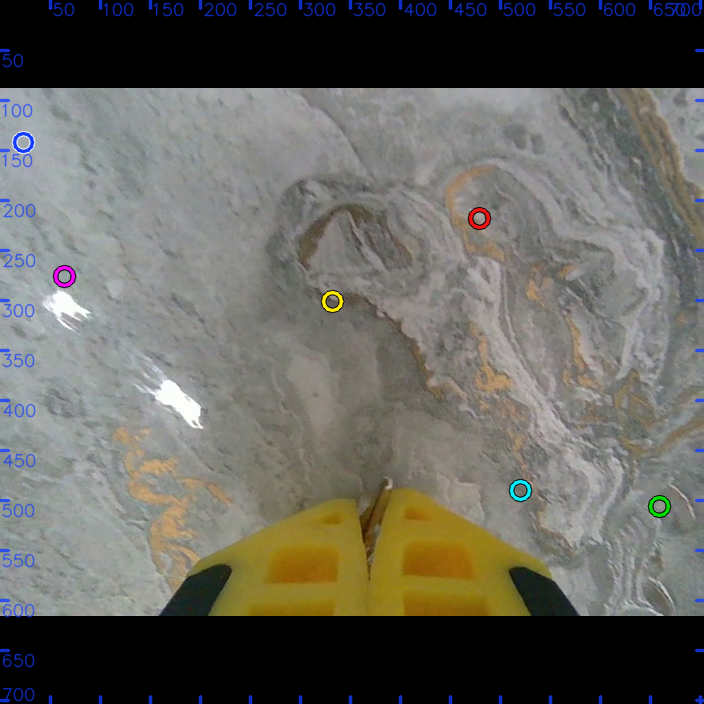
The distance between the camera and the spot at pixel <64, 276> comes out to 75 mm.
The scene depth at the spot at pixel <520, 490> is 97 mm.
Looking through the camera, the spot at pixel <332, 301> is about 80 mm away.
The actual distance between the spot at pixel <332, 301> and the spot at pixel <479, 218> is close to 30 mm.
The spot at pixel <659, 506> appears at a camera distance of 101 mm.
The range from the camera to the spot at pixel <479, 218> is 77 mm.
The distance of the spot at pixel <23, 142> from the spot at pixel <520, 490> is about 114 mm.
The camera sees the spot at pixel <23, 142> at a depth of 67 mm.
